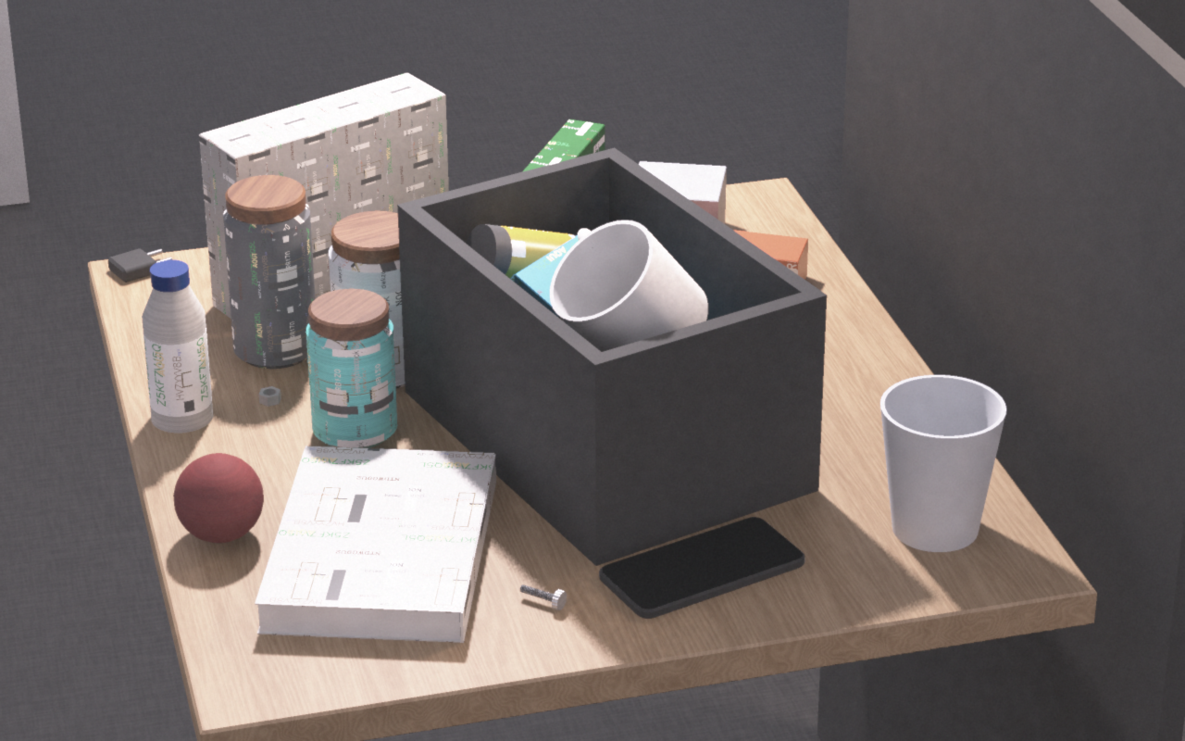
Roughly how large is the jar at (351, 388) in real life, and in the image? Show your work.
Physical size ≈ 12.4 cm
Opposite edges: (347, 289), (354, 447)
Apparent size = √((354 − 347)² + (447 − 289)²) = 158 px
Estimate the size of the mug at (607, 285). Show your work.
Physical size ≈ 10.0 cm
Opposite edges: (551, 302), (678, 264)
Apparent size = √((678 − 551)² + (302 − 264)²) = 133 px
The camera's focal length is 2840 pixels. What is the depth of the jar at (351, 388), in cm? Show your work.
Depth = focal length × physical size / apparent size = 2840 × 12.4 / 158 = 222.9 cm
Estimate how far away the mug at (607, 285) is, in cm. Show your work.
Depth = focal length × physical size / apparent size = 2840 × 10.0 / 133 = 213.5 cm
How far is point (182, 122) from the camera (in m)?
4.368
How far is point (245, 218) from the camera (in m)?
2.278
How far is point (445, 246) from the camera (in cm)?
217.1
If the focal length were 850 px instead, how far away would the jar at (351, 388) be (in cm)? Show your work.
Depth = focal length × physical size / apparent size = 850 × 12.4 / 158 = 66.7 cm
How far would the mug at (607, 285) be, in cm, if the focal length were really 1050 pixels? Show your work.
Depth = focal length × physical size / apparent size = 1050 × 10.0 / 133 = 78.9 cm
